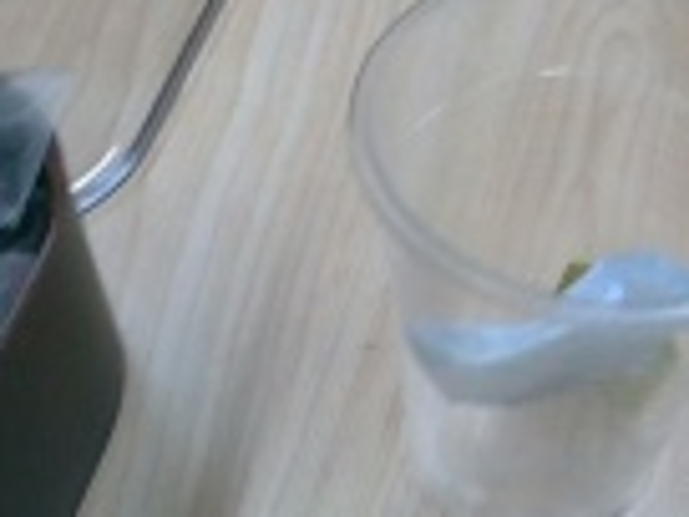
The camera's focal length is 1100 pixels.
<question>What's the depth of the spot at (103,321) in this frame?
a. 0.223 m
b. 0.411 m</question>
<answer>a.</answer>
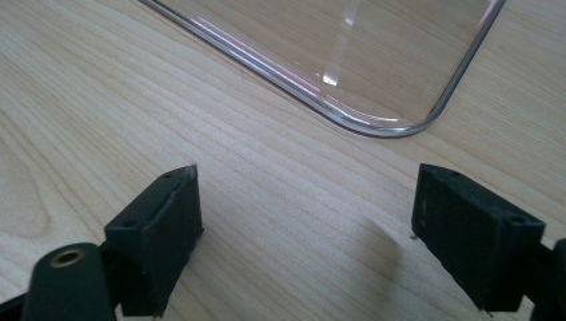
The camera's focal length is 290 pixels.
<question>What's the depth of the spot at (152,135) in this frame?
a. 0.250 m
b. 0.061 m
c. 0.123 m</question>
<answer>c.</answer>
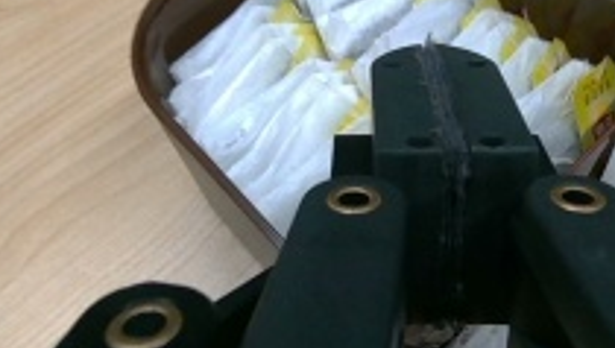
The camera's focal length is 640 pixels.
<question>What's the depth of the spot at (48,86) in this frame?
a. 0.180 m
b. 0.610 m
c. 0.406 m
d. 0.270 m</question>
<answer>d.</answer>
